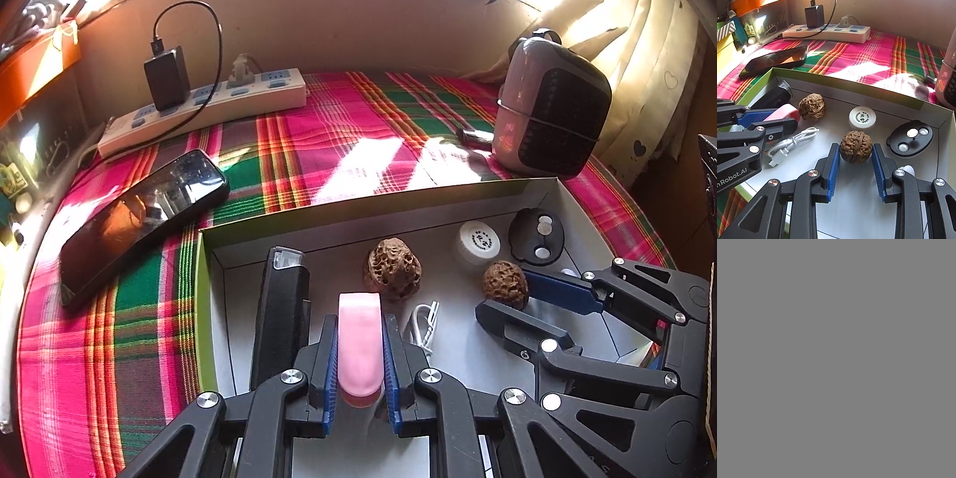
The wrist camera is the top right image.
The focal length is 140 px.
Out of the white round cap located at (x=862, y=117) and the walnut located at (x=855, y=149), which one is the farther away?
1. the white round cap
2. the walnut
1
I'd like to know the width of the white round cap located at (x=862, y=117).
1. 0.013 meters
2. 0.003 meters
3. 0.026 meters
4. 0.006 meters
3
